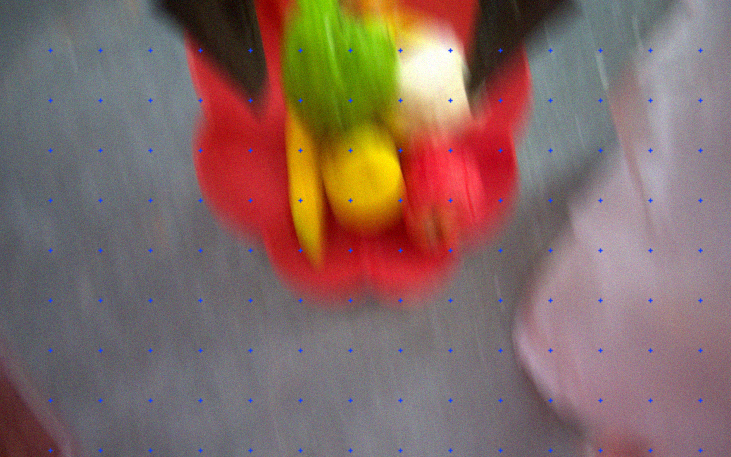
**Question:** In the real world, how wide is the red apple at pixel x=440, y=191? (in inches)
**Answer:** about 2.3 inches

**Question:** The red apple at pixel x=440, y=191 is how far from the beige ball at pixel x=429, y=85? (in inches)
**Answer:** about 2.6 inches

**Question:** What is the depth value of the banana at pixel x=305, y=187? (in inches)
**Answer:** about 7.9 inches

